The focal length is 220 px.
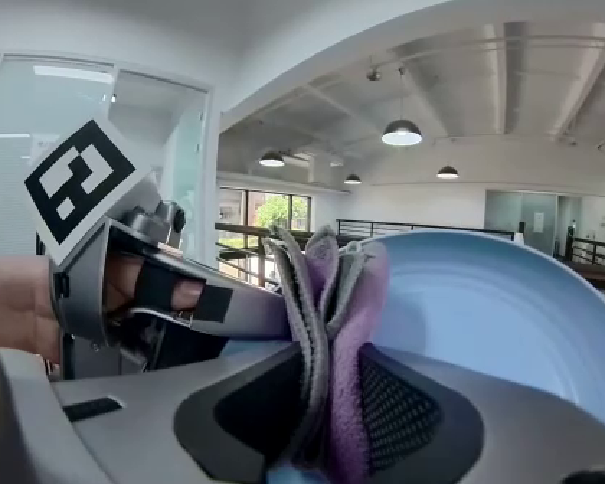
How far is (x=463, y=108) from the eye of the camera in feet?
11.703

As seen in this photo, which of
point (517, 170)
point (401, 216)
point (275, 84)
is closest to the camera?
point (275, 84)

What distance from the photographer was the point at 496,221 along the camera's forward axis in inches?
186.89

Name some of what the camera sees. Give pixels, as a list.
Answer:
- cloth [340, 336]

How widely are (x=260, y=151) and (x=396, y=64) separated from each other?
3.870 meters

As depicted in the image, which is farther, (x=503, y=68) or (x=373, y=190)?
(x=373, y=190)

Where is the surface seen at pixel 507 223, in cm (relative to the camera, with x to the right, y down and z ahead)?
(575.8, -50.9, 453.7)

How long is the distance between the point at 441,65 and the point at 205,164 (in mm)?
3914

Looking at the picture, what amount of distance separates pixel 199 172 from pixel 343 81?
3.055 meters

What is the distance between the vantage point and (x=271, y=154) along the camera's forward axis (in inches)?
174.72

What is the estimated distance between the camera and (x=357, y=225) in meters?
7.197

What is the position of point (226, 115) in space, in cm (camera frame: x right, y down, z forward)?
(-84.8, -134.8, 214.6)

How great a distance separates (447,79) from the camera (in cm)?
285.7

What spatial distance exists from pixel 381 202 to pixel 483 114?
3989 millimetres

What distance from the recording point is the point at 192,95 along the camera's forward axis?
1.923 meters

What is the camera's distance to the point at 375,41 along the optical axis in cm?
95.4

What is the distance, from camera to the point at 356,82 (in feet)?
10.935

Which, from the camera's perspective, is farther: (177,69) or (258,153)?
(258,153)
